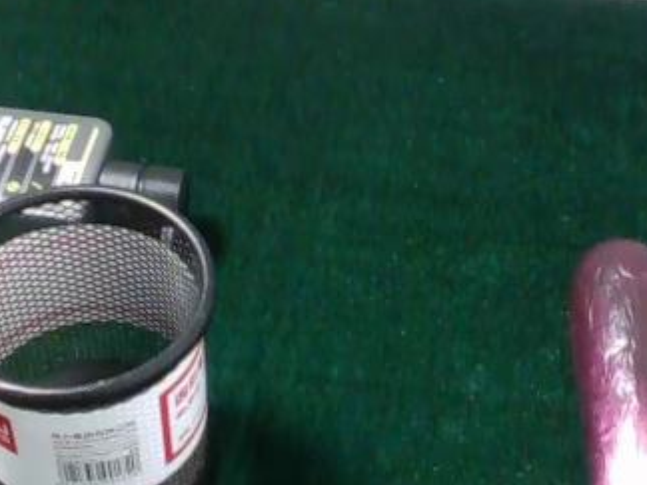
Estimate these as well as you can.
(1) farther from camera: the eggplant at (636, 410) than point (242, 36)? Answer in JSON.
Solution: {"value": false}
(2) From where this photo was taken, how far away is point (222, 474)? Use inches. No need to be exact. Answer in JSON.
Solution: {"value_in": 18}
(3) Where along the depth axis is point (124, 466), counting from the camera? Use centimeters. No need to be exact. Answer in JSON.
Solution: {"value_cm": 39}
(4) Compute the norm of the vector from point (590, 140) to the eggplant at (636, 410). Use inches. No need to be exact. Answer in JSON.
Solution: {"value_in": 8}
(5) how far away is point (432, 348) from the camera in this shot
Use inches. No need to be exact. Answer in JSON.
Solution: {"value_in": 19}
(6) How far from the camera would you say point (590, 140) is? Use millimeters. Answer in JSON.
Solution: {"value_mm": 583}
